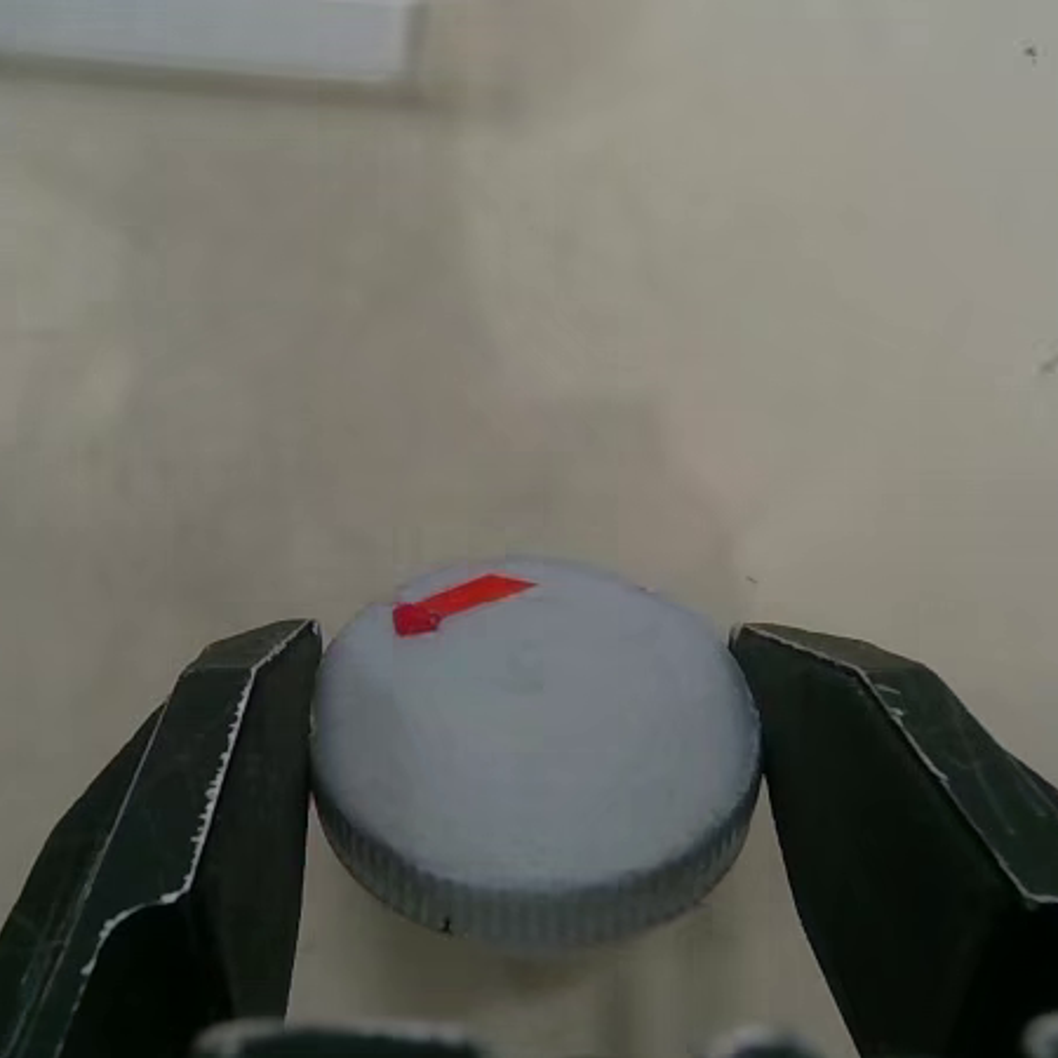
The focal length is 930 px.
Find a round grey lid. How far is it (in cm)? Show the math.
Pixel: (532, 741)
Opposite edges: (311, 755), (760, 755)
Apparent span = 760 - 311 = 449 px
Actual span ≈ 4.4 cm
Distance from the camera = focal length * actual span / apparent span = 930 * 4.4 / 449 = 9.1 cm
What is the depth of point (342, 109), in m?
0.156
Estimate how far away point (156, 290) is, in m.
0.144
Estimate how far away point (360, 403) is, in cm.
13.8
